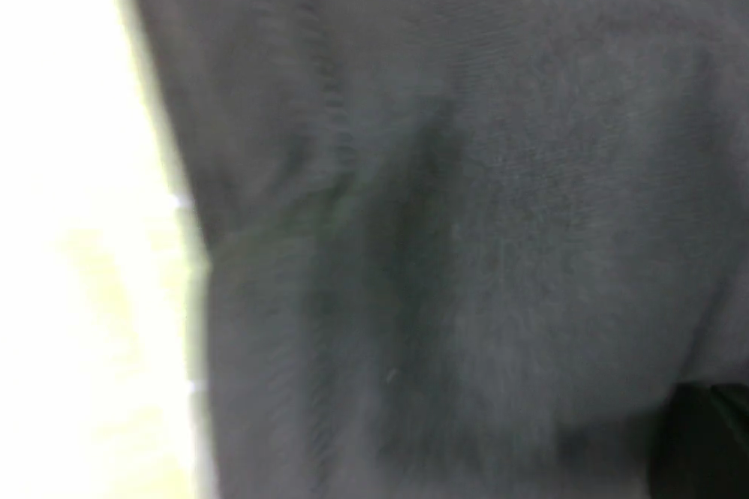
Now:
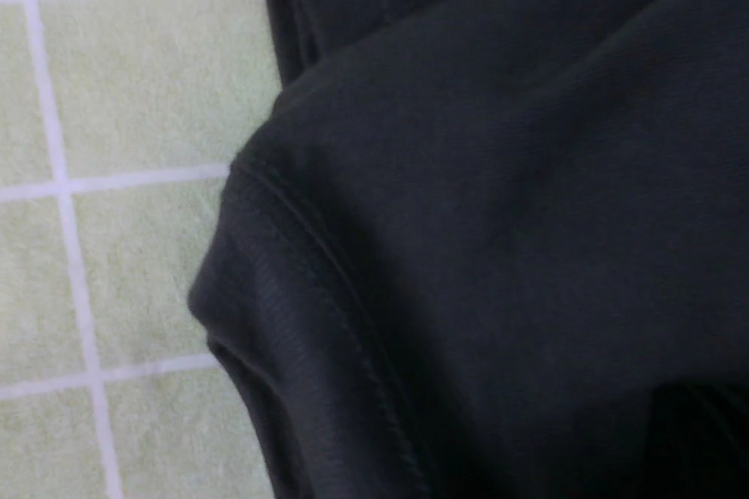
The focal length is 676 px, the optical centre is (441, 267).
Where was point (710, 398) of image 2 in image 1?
on the gripper
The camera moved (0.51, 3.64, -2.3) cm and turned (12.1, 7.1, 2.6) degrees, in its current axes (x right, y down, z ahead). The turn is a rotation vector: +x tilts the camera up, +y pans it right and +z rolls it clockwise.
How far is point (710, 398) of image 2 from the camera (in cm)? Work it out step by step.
Same point in image 1: it moves with the camera, so can't triangulate
Depth by eye ≈ 10.8 cm
